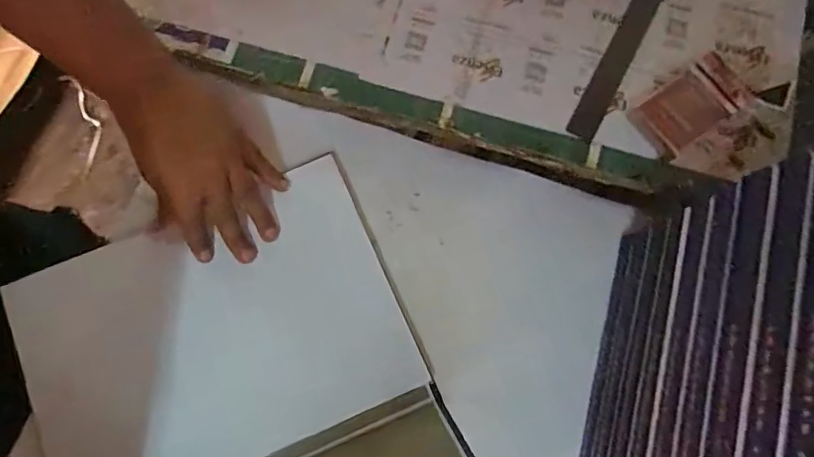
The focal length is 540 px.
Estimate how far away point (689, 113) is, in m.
0.423
